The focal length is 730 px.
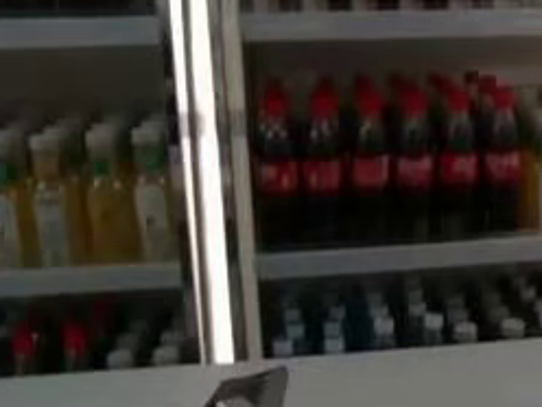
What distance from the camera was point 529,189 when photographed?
1121 mm

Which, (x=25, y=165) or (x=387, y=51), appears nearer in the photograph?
(x=25, y=165)

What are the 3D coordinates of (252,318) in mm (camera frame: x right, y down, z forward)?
(-24, 176, 1130)

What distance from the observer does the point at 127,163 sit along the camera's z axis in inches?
46.37

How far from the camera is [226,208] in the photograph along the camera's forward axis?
41.25 inches

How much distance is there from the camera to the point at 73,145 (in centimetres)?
119.8

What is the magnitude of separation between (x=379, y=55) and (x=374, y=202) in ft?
1.30

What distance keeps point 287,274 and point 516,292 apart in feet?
1.50

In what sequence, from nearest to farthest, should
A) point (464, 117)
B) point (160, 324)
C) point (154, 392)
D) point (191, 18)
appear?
point (154, 392) < point (191, 18) < point (464, 117) < point (160, 324)

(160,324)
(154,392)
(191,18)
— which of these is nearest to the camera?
(154,392)

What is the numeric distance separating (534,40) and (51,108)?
0.94 metres

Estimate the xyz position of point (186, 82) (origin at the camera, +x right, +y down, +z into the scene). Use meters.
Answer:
(-0.103, -0.157, 0.986)

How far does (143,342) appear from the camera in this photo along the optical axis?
125.9cm

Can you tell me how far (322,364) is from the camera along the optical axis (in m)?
0.59

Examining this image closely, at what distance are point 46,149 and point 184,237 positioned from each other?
271 mm

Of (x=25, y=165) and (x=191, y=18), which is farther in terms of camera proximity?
(x=25, y=165)

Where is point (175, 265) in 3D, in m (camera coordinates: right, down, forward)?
(-0.138, 0.095, 1.146)

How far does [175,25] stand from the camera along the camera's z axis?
963 mm

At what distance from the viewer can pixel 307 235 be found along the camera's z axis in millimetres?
1161

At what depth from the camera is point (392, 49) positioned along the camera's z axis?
1405 millimetres

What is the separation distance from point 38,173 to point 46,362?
11.80 inches

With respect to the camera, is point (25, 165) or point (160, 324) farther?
point (160, 324)

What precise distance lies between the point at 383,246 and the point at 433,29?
340mm
